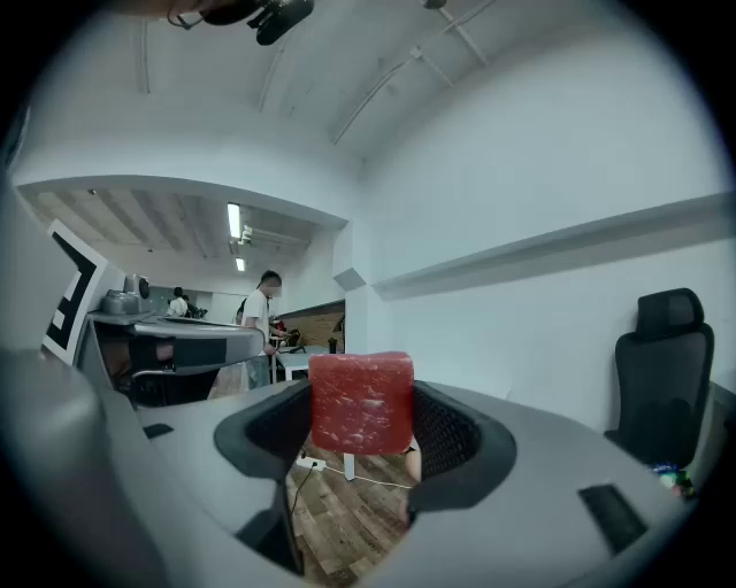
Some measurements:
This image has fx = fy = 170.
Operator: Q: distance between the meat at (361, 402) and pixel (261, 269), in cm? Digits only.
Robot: 667.1
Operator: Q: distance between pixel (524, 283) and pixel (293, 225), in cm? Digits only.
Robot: 382.2
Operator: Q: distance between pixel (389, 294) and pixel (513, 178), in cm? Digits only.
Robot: 125.9
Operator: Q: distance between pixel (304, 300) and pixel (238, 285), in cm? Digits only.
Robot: 357.6
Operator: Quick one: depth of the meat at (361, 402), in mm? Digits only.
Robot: 95
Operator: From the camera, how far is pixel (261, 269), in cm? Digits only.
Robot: 554.0
